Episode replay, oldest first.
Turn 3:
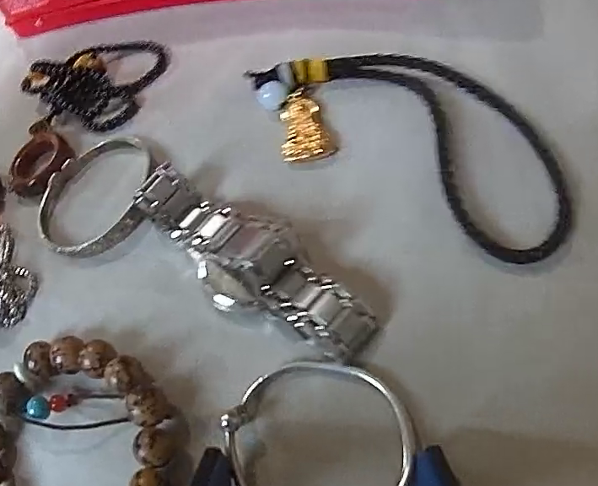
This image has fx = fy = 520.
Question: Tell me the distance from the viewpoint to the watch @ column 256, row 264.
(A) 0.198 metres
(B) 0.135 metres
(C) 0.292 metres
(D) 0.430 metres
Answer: B

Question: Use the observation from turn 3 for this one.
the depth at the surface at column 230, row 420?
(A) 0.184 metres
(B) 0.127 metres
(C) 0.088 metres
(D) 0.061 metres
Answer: B

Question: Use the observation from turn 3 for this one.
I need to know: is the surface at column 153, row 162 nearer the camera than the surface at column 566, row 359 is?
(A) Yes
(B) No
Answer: B

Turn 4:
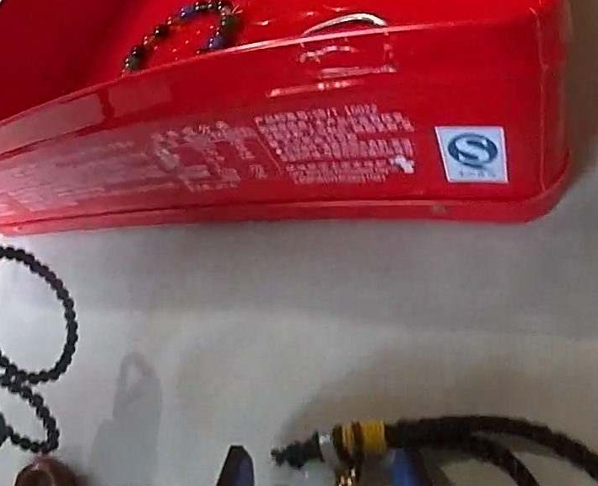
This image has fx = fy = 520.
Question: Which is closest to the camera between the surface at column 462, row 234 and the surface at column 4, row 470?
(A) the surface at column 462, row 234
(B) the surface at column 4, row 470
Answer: A

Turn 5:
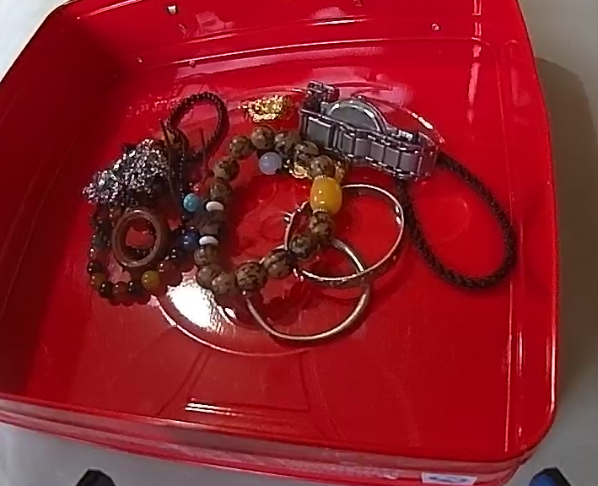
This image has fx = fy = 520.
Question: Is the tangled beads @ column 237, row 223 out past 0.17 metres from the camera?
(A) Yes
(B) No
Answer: A

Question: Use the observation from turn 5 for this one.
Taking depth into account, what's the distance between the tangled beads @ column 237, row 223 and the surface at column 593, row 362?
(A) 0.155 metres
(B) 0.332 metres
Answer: A

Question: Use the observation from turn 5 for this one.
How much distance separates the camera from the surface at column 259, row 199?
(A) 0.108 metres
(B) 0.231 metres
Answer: B

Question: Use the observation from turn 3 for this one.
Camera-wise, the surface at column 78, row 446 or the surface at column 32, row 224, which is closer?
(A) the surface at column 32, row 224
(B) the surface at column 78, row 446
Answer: B

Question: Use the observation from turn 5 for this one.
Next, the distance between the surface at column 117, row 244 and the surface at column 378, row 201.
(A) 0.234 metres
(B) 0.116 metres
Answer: B

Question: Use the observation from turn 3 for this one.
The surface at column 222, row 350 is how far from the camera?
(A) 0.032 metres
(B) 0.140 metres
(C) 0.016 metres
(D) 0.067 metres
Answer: B

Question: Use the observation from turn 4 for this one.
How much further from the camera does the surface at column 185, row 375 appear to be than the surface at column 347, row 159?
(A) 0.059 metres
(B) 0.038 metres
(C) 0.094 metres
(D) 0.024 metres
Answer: D

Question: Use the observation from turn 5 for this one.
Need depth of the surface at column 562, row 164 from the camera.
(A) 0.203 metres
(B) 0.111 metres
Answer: A

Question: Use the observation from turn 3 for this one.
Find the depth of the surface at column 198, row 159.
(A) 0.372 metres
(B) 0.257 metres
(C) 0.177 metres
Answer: C

